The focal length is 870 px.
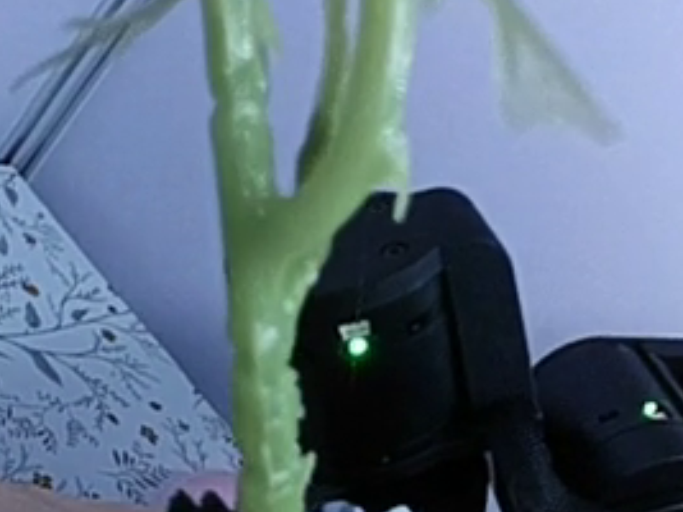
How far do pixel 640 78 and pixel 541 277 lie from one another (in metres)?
0.17

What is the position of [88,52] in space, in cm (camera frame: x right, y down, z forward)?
(-23.8, -19.5, 79.0)

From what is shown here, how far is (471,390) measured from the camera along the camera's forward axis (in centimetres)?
21.4

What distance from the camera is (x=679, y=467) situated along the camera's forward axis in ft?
0.72

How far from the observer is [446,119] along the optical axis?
2.262 ft

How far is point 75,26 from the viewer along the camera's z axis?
76.1 cm

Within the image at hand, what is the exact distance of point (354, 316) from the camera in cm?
19.7

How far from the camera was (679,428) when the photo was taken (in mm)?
233

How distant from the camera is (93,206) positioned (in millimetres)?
807

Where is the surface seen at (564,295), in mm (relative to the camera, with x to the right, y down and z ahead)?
(171, 29, 656)

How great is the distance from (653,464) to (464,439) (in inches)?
2.10

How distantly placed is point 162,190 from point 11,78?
175mm

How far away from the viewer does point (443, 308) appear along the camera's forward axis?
0.21 meters

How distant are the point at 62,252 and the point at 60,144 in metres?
0.15

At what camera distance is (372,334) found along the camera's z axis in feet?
0.65

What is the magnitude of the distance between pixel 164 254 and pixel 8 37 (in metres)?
0.24

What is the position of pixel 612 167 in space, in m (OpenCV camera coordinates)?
(0.207, -0.068, 0.643)
